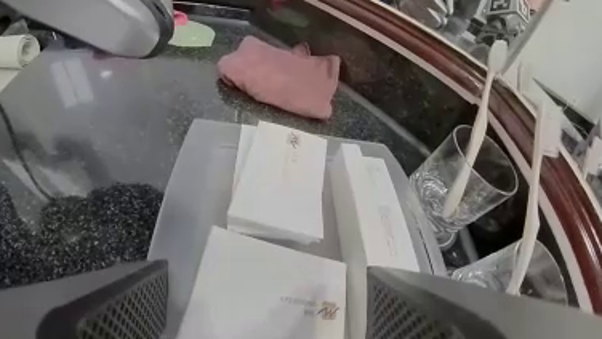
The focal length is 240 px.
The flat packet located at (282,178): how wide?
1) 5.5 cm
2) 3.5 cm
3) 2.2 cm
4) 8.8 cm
1)
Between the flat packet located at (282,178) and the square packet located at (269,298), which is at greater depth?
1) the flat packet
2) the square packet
1)
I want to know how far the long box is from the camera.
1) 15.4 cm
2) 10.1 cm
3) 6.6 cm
1)
